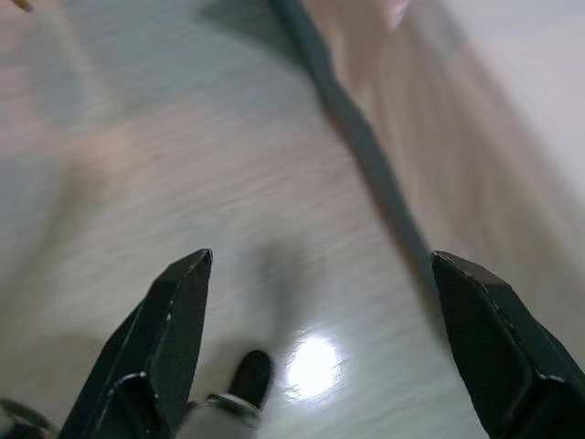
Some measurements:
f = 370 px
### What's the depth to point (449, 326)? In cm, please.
Somewhere near 10.0 centimetres.

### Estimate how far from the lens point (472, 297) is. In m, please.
Roughly 0.086 metres from the viewpoint.

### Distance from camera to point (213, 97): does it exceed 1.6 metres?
No.

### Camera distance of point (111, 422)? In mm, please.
I'd estimate 62 millimetres.

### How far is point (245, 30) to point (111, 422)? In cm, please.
99.1 centimetres or so.

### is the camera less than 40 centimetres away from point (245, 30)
No.

